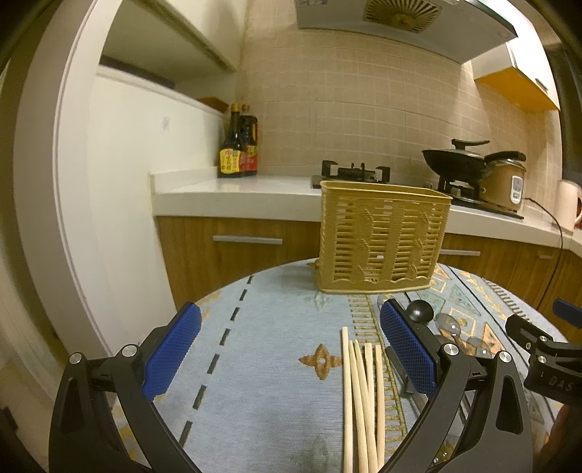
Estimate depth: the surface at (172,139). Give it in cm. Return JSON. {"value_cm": 45.5}
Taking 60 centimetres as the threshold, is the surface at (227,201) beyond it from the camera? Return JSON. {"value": false}
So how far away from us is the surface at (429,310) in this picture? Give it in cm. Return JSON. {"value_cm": 23.2}
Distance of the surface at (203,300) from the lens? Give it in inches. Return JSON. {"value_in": 11.0}
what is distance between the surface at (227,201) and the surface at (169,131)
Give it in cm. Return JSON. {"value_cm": 25.9}
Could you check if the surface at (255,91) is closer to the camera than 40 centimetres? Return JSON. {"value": false}
